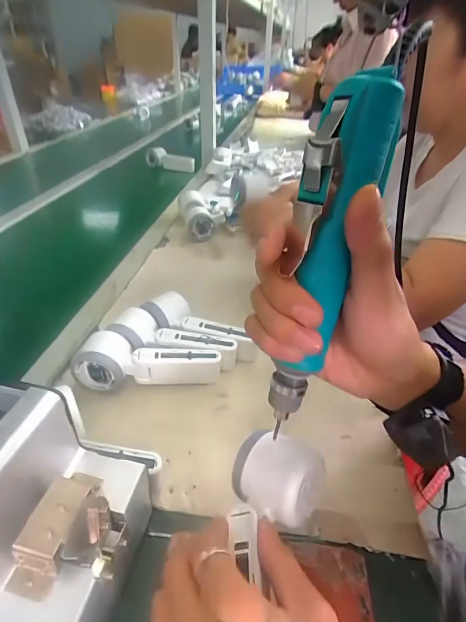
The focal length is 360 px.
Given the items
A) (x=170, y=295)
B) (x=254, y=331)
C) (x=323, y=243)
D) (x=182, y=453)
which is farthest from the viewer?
(x=170, y=295)

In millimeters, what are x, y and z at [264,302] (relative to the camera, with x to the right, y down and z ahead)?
(18, -5, 203)

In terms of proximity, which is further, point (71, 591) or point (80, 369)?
point (80, 369)

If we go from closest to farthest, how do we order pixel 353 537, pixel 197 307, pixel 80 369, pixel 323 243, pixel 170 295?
pixel 323 243
pixel 353 537
pixel 80 369
pixel 170 295
pixel 197 307

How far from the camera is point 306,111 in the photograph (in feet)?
5.729

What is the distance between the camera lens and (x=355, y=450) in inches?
15.06

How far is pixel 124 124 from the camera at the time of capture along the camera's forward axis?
2.006 metres

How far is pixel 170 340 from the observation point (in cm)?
45.1

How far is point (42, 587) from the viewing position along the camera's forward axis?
21.5cm

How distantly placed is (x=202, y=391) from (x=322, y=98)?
1.521m

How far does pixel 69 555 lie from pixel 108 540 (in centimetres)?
3.2

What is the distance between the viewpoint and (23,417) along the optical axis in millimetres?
230

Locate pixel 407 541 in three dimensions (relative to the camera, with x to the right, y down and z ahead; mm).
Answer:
(151, 200, 316)

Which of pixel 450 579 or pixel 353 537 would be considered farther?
pixel 450 579

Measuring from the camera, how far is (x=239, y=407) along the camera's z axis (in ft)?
1.398

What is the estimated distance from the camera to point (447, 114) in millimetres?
537

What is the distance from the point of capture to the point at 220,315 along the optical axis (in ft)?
1.884

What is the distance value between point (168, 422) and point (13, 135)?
1.335 meters

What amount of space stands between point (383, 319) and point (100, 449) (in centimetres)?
26.8

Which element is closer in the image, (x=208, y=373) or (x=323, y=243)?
(x=323, y=243)

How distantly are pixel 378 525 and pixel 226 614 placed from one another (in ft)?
0.692

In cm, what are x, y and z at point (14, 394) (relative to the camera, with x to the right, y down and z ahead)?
(-15.1, 5.8, 25.2)

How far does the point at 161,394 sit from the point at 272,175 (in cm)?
83.8
